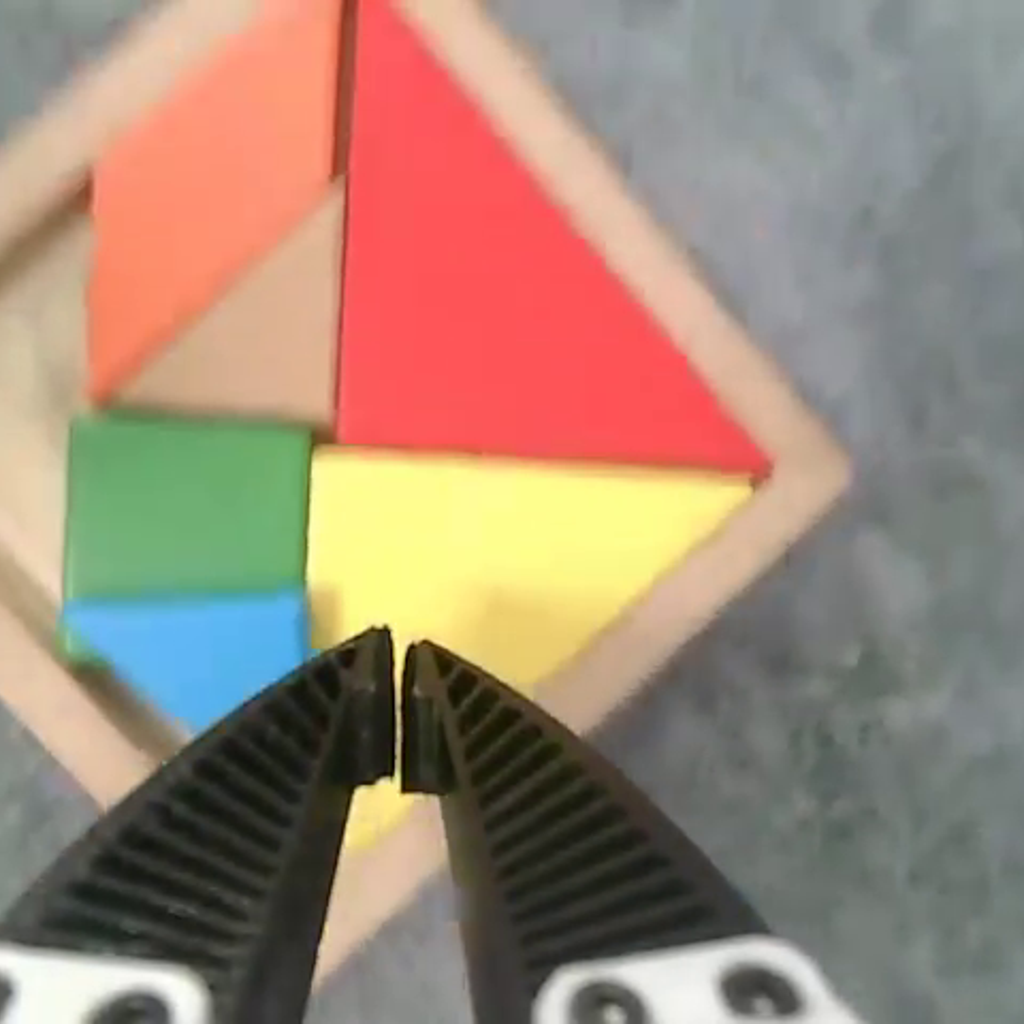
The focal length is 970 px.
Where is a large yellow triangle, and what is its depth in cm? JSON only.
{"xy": [513, 534], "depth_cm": 15.2}
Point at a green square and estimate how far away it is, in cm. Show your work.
Pixel: (188, 502)
Edge pixels: (69, 506), (305, 517)
Span in pixels = sqrt((305 - 69)**2 + (517 - 506)**2) = 236 px
True span ~ 3.5 cm
Distance = focal length * true span / span in pixels = 970 * 3.5 / 236 = 14.4 cm
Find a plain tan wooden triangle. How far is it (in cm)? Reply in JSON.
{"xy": [254, 344], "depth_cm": 14.6}
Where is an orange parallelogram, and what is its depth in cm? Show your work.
Pixel: (214, 171)
Edge pixels: (141, 118), (267, 252)
Span in pixels = sqrt((267 - 141)**2 + (252 - 118)**2) = 184 px
True span ~ 2.7 cm
Distance = focal length * true span / span in pixels = 970 * 2.7 / 184 = 14.2 cm
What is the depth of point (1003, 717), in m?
0.171
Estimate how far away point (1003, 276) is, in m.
0.171
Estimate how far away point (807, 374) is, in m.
0.167
